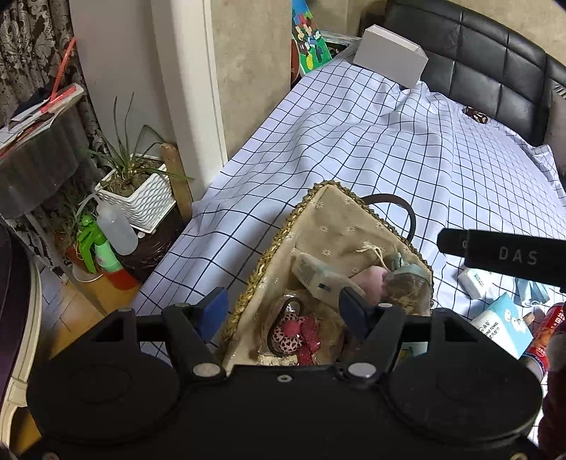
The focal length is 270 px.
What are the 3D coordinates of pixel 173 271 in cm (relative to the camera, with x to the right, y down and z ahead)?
(-15.7, 5.8, 34.9)

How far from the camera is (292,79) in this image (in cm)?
64.7

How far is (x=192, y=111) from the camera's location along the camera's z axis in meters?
0.372

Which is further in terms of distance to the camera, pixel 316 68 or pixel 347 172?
pixel 316 68

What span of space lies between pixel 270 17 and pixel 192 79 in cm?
28.1

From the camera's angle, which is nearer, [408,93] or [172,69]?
[172,69]

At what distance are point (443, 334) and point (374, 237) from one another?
0.212 meters

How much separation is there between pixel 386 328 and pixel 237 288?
8.64 inches

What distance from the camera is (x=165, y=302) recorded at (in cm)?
31.6

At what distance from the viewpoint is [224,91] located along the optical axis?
425 mm

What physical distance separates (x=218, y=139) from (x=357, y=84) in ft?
1.379

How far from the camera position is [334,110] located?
0.599 meters

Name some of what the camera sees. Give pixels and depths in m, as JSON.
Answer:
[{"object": "red-and-pink spotted soft toy", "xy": [290, 334], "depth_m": 0.214}]

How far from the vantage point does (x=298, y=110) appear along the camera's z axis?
0.601 meters

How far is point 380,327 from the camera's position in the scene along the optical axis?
0.079 metres

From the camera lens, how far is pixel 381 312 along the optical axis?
0.097 metres

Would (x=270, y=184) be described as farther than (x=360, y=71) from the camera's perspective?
No

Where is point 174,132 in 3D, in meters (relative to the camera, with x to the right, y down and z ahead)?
(-0.194, -0.173, 0.413)
